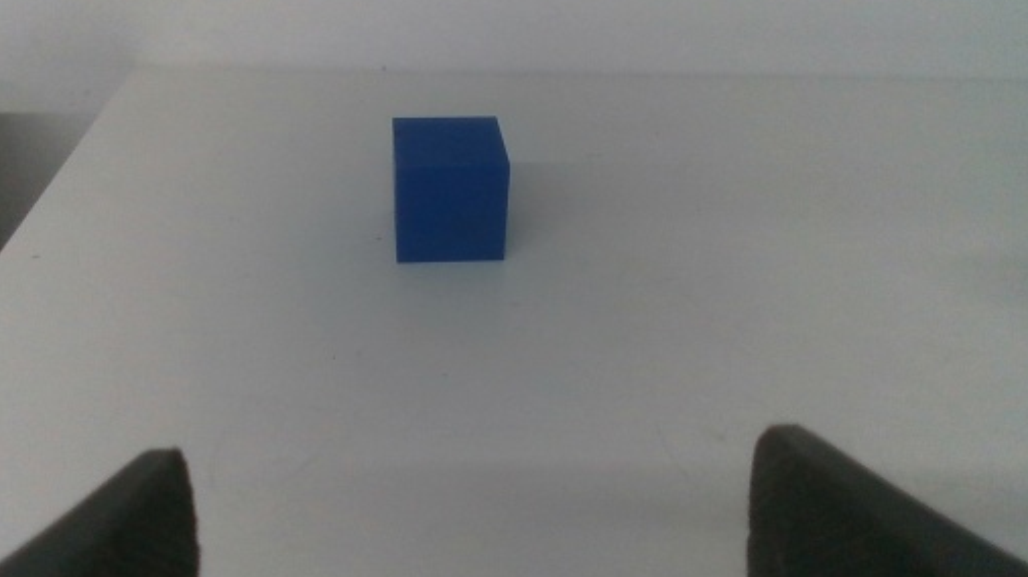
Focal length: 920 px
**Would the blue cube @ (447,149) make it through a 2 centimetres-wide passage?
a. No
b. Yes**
a

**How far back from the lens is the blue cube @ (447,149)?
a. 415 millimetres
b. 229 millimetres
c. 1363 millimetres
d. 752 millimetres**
a

